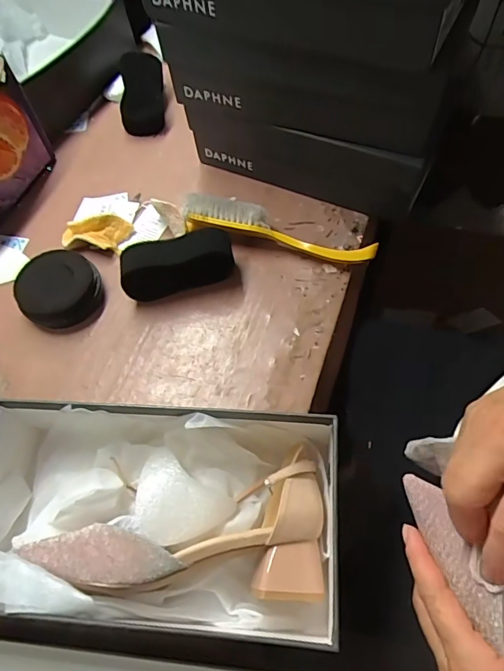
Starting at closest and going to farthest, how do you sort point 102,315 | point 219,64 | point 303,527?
1. point 303,527
2. point 219,64
3. point 102,315

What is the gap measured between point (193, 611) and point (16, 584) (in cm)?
12.9

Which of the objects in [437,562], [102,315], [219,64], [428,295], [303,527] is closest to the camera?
[437,562]

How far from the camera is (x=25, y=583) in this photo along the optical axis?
1.045 feet

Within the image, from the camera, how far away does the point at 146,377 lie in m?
0.489

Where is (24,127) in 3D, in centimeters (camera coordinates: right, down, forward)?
(-28.8, -26.4, 58.1)

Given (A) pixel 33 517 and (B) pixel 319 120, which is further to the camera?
(B) pixel 319 120

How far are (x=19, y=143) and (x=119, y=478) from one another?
17.62 inches

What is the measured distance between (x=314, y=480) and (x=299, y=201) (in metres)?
0.355

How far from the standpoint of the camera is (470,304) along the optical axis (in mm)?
1059

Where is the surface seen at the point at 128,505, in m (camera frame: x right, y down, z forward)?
(-0.109, 0.150, 0.402)

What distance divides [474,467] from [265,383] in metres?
0.253

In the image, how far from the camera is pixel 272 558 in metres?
0.346

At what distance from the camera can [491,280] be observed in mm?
992

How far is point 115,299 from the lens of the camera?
53.6 cm

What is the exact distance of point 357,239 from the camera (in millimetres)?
554

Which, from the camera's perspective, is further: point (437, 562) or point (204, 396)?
point (204, 396)

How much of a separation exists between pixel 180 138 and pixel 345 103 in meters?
0.283

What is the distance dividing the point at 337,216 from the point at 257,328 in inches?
7.25

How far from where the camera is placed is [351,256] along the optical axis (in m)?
0.513

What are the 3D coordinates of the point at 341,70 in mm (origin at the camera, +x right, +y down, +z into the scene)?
(82, -245, 423)

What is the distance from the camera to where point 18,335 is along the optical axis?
20.45 inches

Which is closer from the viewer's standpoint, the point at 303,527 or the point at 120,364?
the point at 303,527
